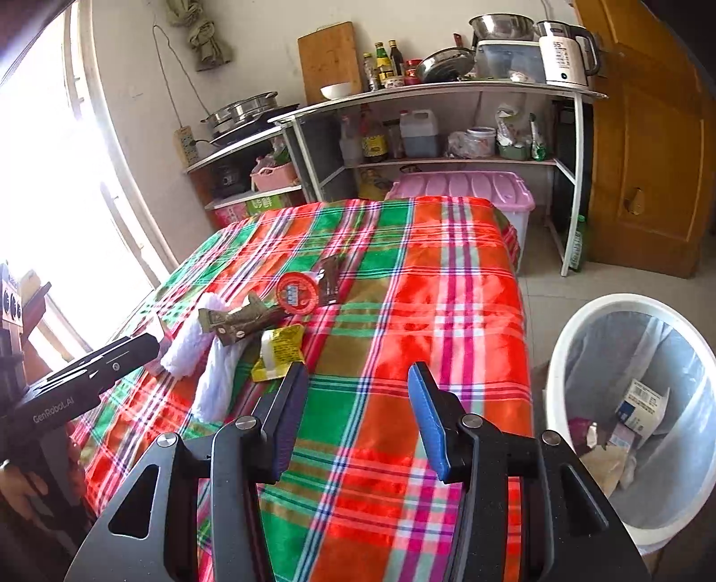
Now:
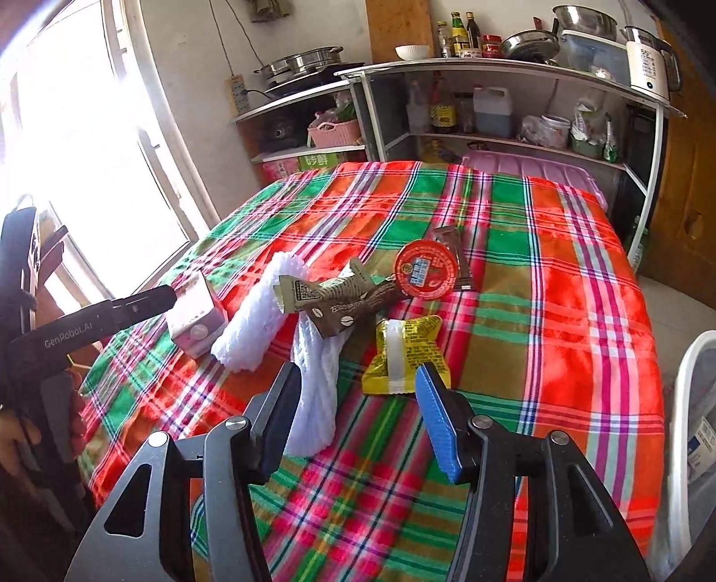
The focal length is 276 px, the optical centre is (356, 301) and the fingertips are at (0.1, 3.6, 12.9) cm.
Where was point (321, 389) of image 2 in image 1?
[222, 381]
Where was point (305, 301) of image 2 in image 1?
[215, 324]
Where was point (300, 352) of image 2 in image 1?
[211, 358]
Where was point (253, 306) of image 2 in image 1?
[186, 332]
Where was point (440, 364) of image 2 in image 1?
[297, 356]
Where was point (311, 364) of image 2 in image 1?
[216, 364]
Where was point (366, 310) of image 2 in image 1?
[255, 326]
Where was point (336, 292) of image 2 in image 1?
[236, 316]
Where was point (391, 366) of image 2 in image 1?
[266, 361]
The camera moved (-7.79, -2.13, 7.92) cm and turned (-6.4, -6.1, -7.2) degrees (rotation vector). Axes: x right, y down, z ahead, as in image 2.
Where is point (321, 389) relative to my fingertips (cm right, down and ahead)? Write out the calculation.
Same point in image 1: (222, 381)
Lens distortion: too large to triangulate
Depth ≈ 14.4 cm
Right of the camera ≈ -1.9 cm
Down from the camera ≈ 4.8 cm
Offset = (right, down, depth) − fingertips = (-1.9, 4.8, 14.4) − (0.1, 3.6, 12.9) = (-2.0, 1.2, 1.5) cm
Between the fingers? maybe
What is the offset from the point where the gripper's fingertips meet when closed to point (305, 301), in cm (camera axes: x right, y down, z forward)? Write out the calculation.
Same point in image 1: (215, 324)
Lens distortion: too large to triangulate
Depth ≈ 17.9 cm
Right of the camera = (x − centre x) × depth / focal length = (305 − 356) × 17.9 / 276 = -3.3 cm
Down from the camera = (y − centre y) × depth / focal length = (301 − 301) × 17.9 / 276 = 0.0 cm
Offset = (right, down, depth) − fingertips = (-3.3, 0.0, 17.9) − (0.1, 3.6, 12.9) = (-3.4, -3.6, 5.0) cm
Between the fingers? no
